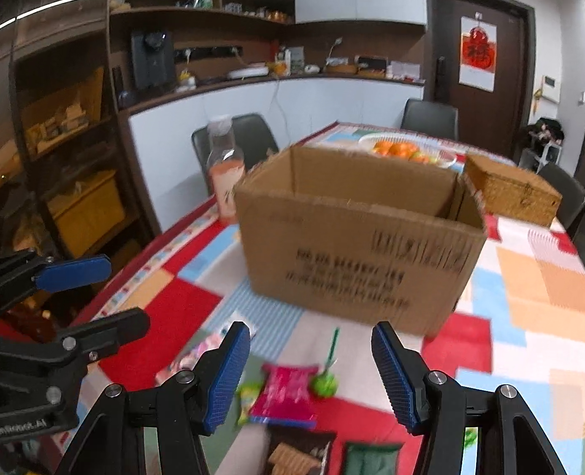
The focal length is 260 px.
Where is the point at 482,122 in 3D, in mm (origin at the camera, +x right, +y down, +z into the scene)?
(1693, -1098, 1732)

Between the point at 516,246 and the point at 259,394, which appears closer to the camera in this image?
the point at 259,394

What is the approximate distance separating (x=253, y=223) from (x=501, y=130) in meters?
2.586

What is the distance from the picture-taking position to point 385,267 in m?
0.218

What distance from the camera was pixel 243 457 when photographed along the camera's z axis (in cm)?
16.9

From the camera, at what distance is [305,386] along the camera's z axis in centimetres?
20.3

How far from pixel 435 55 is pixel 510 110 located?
836mm

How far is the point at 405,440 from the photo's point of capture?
166mm

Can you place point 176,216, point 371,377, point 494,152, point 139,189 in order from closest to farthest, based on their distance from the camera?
1. point 371,377
2. point 139,189
3. point 176,216
4. point 494,152

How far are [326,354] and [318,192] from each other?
22.1 centimetres

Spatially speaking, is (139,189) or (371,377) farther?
(139,189)

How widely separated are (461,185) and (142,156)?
3.349 feet

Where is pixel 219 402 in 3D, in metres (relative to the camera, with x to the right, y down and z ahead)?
(-0.026, 0.055, 0.073)

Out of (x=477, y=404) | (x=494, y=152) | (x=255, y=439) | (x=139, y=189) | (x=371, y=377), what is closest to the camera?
(x=477, y=404)

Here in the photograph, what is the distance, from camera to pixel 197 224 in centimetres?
48.5

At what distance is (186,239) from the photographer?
445 millimetres

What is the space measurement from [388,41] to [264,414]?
243.7 cm

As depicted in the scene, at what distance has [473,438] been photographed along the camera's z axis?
5.28 inches

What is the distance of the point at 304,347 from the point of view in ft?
0.871

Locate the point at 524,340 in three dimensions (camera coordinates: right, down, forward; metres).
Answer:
(0.302, 0.129, 0.218)

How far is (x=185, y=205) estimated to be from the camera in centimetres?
113.0

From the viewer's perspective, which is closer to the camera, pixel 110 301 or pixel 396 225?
pixel 396 225

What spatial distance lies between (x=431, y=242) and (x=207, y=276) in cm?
30.3
